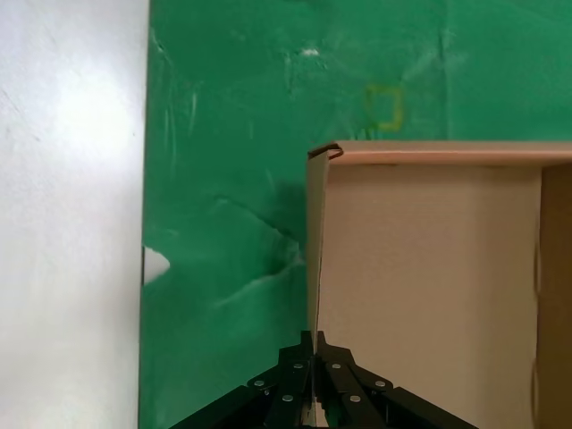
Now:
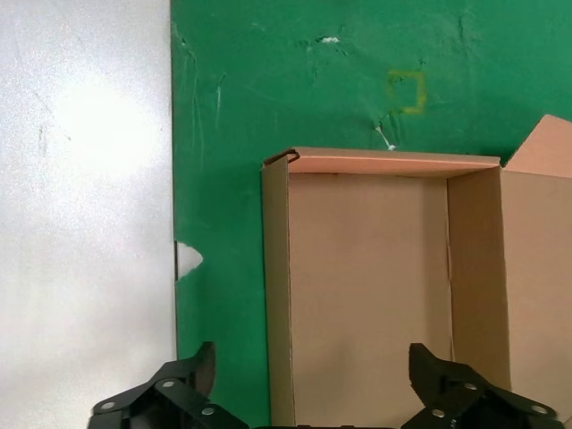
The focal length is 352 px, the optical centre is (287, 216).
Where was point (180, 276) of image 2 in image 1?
[146, 282]
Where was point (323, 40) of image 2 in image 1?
[303, 53]
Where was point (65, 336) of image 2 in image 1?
[23, 338]
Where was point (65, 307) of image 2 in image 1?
[25, 308]
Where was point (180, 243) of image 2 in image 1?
[147, 248]
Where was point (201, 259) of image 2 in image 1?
[168, 265]
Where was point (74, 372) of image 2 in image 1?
[31, 374]
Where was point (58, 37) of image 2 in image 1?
[31, 35]
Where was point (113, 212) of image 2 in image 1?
[79, 215]
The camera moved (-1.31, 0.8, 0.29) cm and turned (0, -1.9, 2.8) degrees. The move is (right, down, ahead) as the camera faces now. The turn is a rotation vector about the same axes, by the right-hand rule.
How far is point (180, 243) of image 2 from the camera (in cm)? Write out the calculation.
In image 1: (147, 248)
Lens distortion: small
With the camera's turn undone = (147, 248) rotated by (0, 1.9, -2.8) degrees = (162, 254)
Disparity in x = 162 - 180 = -18 px
Pixels from centre = 162 - 287 = -125 px
Depth = (focal length * move right - pixels from centre * move ahead) / disparity = (352 * (-1.31) - (-125) * 0.29) / (-18) = (-461.12 - (-36.25)) / (-18) = -424.87 / (-18) = 23.6 cm
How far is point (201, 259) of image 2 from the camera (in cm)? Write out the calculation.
In image 1: (168, 265)
Lens distortion: small
With the camera's turn undone = (168, 265) rotated by (0, 1.9, -2.8) degrees = (183, 270)
Disparity in x = 183 - 201 = -18 px
Pixels from centre = 183 - 287 = -104 px
Depth = (focal length * move right - pixels from centre * move ahead) / disparity = (352 * (-1.31) - (-104) * 0.29) / (-18) = (-461.12 - (-30.16)) / (-18) = -430.96 / (-18) = 23.9 cm
